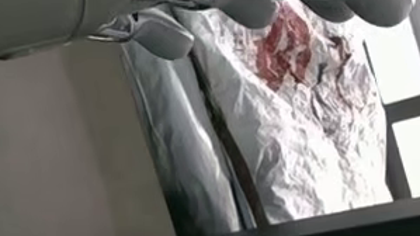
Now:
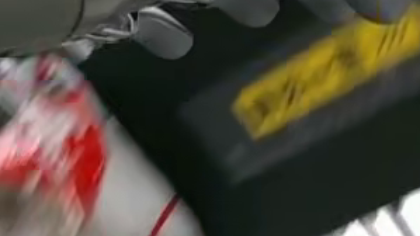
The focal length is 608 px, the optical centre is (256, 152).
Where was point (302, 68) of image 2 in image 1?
out of view
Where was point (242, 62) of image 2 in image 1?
out of view
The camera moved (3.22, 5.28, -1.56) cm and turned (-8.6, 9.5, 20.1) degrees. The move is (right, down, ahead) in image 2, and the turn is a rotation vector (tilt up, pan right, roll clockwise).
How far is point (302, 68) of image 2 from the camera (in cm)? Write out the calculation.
In image 1: out of view, so can't triangulate
Estimated depth ≈ 24.3 cm
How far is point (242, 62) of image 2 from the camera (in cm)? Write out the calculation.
In image 1: out of view, so can't triangulate
Estimated depth ≈ 24.9 cm
